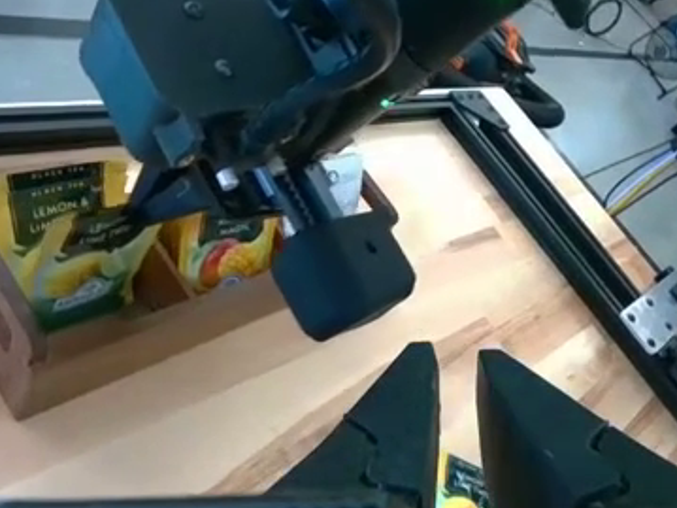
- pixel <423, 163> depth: 593 mm
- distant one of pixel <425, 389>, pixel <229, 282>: pixel <229, 282>
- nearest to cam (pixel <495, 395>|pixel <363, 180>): pixel <495, 395>
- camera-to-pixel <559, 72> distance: 3316 mm
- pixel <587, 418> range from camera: 74 mm
